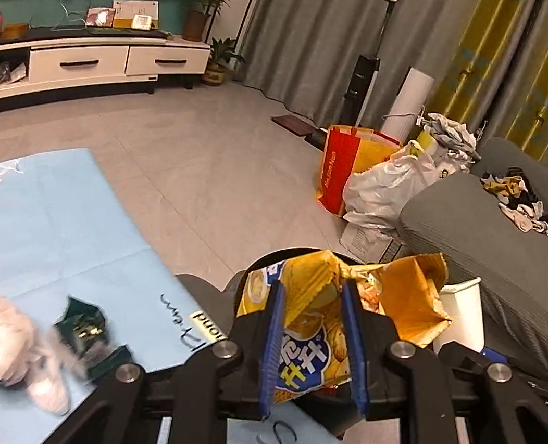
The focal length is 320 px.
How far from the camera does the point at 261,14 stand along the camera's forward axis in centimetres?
220.4

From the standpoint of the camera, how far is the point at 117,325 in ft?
0.830

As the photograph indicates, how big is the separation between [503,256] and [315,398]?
0.657 metres

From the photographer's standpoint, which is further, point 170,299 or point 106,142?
point 106,142

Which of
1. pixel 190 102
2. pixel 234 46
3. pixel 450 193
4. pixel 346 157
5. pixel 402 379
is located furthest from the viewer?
pixel 234 46

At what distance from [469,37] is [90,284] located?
6.475ft

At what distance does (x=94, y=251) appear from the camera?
1.000 ft

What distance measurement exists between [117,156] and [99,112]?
484 mm

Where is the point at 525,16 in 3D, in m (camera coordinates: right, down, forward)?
(1.294, -1.094, 1.023)

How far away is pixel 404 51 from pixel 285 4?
41.61 inches

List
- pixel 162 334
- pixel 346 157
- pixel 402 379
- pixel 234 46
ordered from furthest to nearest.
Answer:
1. pixel 234 46
2. pixel 346 157
3. pixel 162 334
4. pixel 402 379

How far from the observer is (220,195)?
3.928 feet

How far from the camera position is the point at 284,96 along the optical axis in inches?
92.85

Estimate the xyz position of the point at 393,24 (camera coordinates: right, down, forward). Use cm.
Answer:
(70.4, -122.2, 160.1)

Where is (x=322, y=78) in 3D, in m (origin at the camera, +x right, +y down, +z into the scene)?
(0.322, -1.008, 2.075)

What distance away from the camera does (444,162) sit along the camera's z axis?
116.4 cm

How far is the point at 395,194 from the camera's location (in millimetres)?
965

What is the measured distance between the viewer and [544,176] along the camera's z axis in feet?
3.258

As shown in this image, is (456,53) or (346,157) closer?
(346,157)

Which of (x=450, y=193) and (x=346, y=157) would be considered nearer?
(x=450, y=193)

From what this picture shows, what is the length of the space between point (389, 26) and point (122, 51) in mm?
1601

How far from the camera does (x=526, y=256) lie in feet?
2.172

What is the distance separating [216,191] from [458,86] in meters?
1.429
